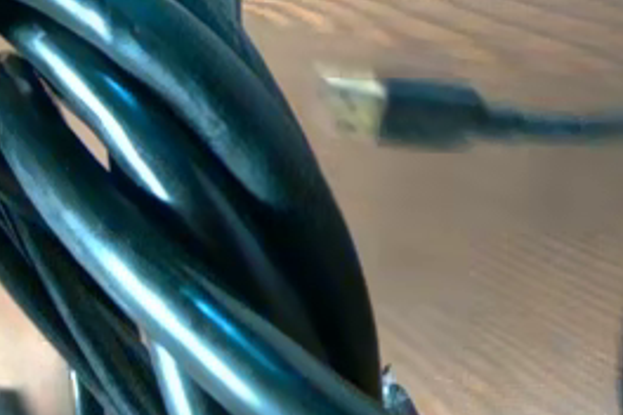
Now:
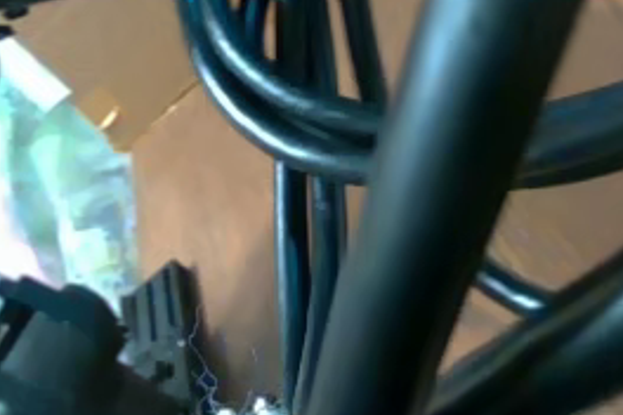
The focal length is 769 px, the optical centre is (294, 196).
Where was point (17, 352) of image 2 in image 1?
out of view
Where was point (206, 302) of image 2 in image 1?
out of view
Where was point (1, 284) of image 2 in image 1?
out of view
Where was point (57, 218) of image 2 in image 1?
out of view
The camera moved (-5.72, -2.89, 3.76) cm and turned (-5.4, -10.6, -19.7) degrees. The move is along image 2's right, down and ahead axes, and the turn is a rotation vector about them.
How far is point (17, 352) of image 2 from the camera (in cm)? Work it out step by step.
Same point in image 1: out of view, so can't triangulate
Depth ≈ 42.3 cm
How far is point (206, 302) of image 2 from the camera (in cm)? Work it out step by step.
Same point in image 1: out of view, so can't triangulate
Depth ≈ 64.4 cm
